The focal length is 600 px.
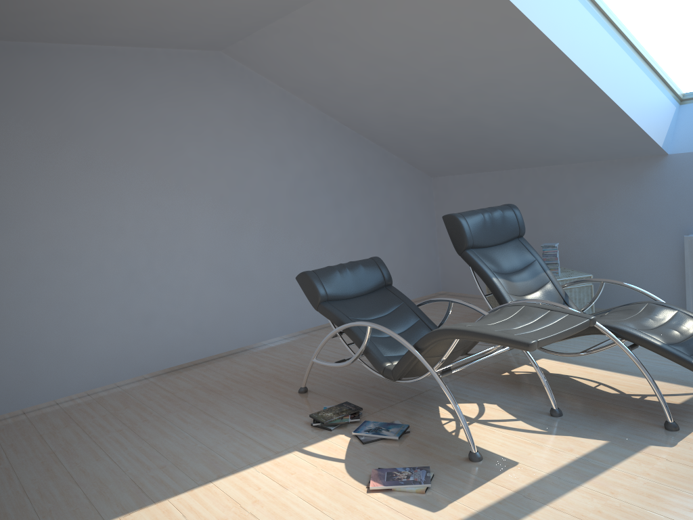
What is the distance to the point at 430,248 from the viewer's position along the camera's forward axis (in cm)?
760

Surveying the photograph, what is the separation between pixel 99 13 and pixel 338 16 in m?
1.74

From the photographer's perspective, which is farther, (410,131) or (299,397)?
(410,131)

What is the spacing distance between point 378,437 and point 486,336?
1.00m

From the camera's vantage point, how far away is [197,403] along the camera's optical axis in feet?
15.2

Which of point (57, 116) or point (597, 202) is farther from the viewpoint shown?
point (597, 202)

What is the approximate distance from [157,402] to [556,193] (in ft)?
14.3

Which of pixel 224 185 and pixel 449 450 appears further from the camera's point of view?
pixel 224 185

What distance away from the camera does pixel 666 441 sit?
3.25 metres

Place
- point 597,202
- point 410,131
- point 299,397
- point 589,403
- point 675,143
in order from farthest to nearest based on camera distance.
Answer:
point 410,131
point 597,202
point 675,143
point 299,397
point 589,403

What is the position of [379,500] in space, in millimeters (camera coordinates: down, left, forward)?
(1190, -166, 2976)

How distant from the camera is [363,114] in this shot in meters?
6.27

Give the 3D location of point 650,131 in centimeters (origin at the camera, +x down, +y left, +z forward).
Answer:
(-108, -256, 506)

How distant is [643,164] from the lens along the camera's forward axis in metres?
5.46

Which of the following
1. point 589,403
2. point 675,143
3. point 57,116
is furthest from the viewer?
point 675,143

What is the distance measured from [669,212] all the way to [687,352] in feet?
7.71

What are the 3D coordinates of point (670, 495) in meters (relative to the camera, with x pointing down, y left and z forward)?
(1.08, -1.48, 2.75)

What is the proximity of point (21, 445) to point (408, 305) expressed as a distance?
291cm

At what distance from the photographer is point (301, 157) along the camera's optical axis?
638cm

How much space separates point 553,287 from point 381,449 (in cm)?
196

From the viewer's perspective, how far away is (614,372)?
14.3 ft

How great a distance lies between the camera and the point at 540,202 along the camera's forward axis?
638 cm

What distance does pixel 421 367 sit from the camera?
12.5 ft
